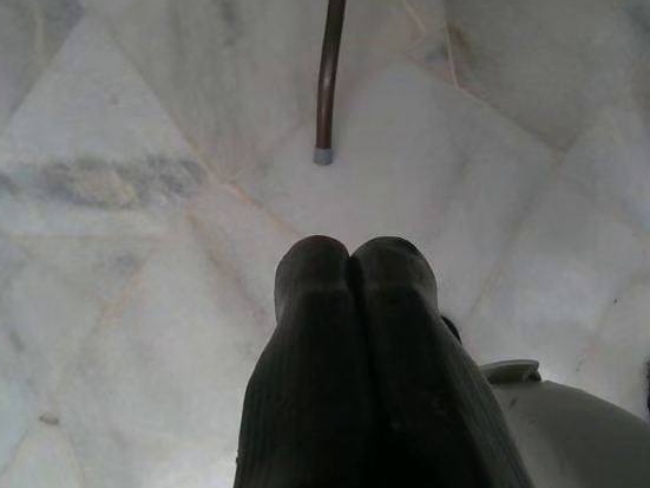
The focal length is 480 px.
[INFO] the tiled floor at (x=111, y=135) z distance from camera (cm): 67
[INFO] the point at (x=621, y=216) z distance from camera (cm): 60
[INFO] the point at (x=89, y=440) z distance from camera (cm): 65
